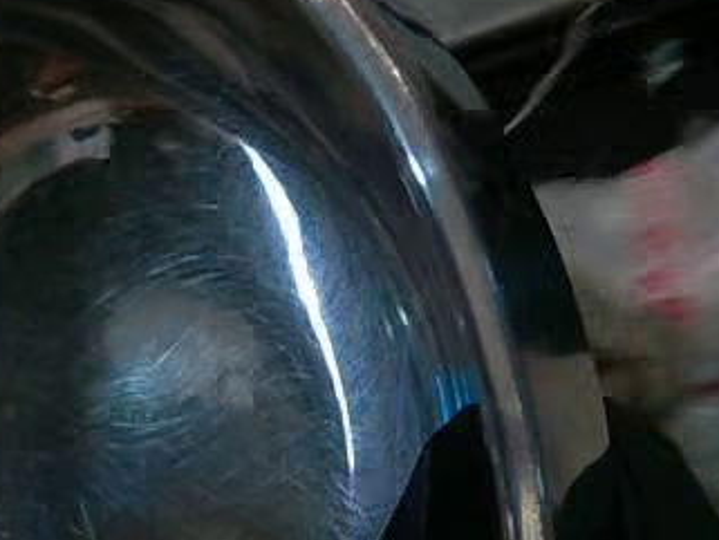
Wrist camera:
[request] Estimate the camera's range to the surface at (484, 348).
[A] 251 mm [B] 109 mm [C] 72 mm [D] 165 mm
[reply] C
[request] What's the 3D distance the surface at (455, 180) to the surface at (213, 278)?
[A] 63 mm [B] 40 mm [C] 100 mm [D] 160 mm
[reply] A
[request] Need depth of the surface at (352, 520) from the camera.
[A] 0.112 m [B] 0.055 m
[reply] A
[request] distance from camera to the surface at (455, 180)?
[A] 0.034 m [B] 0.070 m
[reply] B
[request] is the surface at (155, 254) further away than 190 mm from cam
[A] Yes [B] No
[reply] B
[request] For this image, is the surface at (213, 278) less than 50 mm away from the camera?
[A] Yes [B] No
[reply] B
